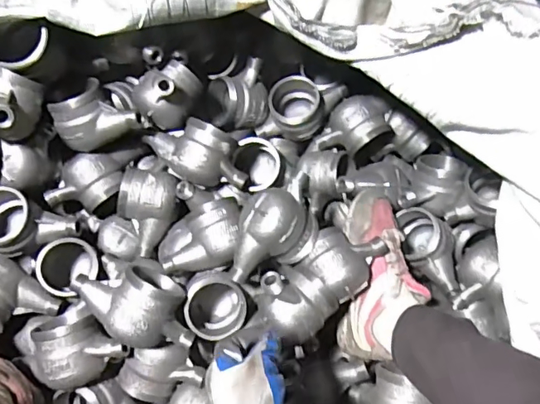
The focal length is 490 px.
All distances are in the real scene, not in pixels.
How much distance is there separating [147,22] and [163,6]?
0.087 ft

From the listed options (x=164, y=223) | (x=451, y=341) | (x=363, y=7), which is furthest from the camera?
(x=164, y=223)

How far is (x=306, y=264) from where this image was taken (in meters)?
0.63

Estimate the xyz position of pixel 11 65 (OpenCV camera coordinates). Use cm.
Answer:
(-30.3, -15.9, 57.6)

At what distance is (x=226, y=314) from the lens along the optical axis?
2.273 feet

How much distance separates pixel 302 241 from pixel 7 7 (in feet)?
1.39

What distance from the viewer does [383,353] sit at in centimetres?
64.1

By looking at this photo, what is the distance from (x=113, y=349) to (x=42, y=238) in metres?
0.18

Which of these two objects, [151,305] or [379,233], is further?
[379,233]

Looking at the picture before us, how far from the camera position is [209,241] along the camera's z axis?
0.64 meters

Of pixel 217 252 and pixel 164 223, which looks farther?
pixel 164 223

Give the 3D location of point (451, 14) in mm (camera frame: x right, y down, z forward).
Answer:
(206, -212, 557)

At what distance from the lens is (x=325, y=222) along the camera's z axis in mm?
814

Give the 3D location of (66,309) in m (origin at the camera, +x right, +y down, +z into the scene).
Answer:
(-0.276, 0.145, 0.668)

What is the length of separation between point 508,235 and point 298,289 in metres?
0.25

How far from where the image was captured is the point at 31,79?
0.59 meters

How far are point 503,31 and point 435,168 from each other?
0.22 m

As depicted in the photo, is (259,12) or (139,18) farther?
(259,12)

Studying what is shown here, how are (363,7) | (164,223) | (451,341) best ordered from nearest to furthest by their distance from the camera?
1. (451,341)
2. (363,7)
3. (164,223)

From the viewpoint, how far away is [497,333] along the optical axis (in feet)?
2.03

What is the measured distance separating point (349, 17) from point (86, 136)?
371 mm

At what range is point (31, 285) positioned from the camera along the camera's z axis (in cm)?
64.5

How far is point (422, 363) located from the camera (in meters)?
0.54
